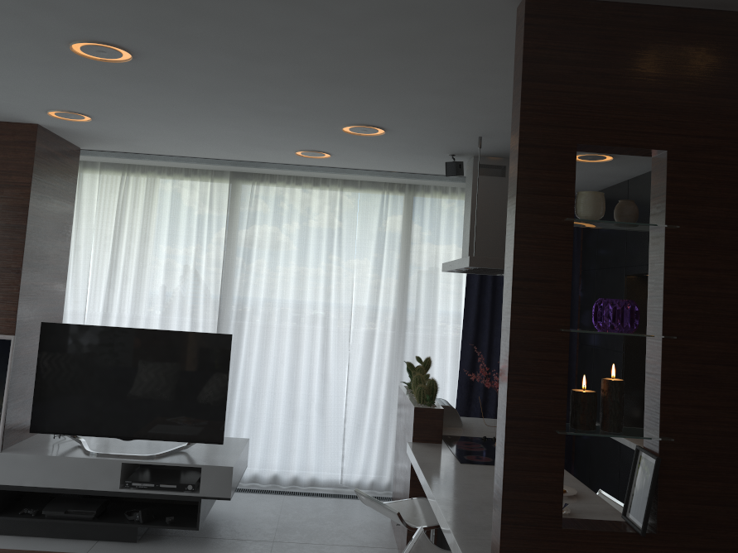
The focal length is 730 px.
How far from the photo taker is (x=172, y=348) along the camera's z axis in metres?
4.76

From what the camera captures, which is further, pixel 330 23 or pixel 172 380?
pixel 172 380

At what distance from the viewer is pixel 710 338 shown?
7.18ft

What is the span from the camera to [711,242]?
2194 millimetres

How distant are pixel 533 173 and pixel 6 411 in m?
3.80

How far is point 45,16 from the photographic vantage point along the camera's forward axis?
8.64 feet

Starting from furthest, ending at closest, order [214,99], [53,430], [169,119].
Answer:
[53,430], [169,119], [214,99]

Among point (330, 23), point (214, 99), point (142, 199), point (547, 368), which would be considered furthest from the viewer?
point (142, 199)

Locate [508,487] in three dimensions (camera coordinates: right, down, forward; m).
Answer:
(0.40, 0.60, 2.15)

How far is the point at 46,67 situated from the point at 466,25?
201 centimetres

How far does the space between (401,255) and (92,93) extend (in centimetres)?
309

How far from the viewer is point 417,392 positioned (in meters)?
4.52

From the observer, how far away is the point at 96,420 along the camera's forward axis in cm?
473

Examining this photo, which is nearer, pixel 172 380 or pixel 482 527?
pixel 482 527

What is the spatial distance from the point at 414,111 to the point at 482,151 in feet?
3.38

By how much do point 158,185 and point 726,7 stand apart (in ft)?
16.0

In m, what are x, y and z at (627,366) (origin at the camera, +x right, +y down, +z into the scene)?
(1.80, 0.62, 5.19)

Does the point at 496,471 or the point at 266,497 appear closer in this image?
the point at 496,471

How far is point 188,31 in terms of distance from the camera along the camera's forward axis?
107 inches

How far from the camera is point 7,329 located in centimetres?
456

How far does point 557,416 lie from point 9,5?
91.6 inches

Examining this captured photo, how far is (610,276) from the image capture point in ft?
18.0

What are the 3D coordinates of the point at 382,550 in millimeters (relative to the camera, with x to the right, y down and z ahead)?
(83, 1731, 4782)
